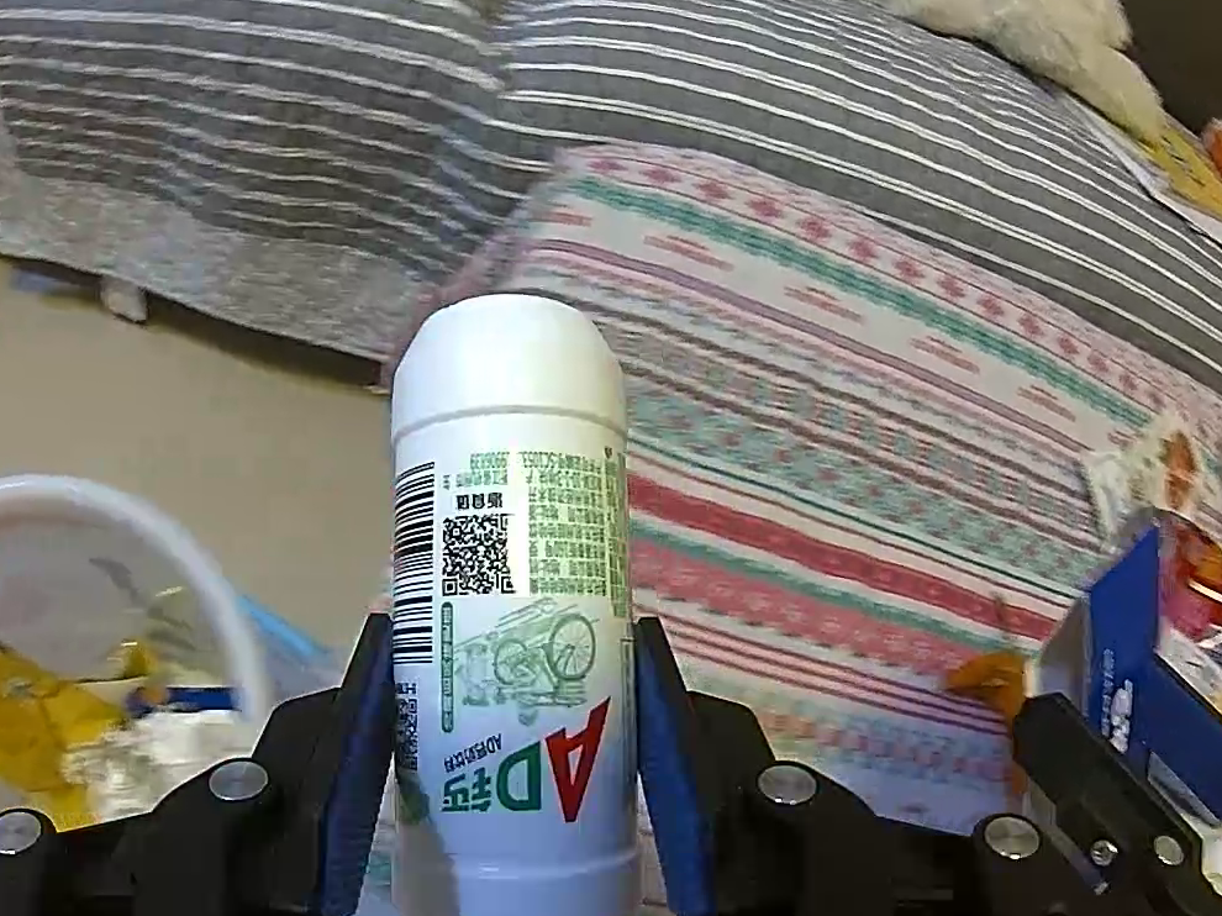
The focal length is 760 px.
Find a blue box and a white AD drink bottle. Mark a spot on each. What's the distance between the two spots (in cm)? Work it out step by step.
Blue box: pixel (1137, 674), depth ≈ 12.0 cm
White AD drink bottle: pixel (507, 588), depth ≈ 9.8 cm
Gap in the image plane ≈ 14.0 cm
Depth gap = 12.0 - 9.8 = 2.2 cm
Distance = √(gap in the image plane² + depth gap²) = √(14.0² + 2.2²) = 14.2 cm
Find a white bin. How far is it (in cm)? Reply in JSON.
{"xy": [26, 699], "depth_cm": 28.4}
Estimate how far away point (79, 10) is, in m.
0.407
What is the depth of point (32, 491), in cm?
24.5
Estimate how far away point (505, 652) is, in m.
0.096
